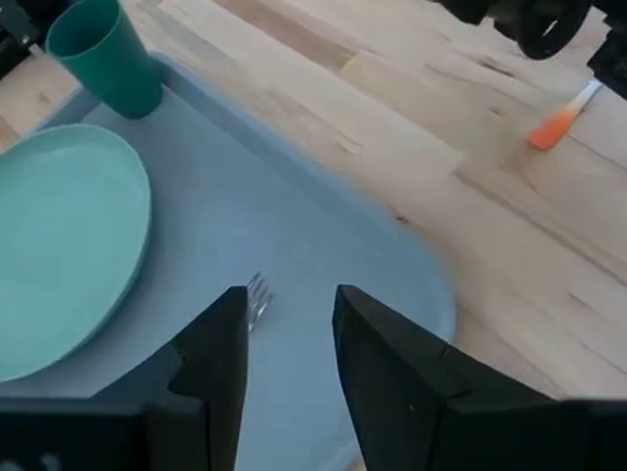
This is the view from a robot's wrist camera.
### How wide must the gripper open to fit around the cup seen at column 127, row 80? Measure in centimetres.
6.8

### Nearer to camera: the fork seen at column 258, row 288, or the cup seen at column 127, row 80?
fork

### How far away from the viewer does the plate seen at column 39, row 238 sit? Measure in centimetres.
45.7

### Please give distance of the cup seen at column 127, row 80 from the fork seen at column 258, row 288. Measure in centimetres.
24.0

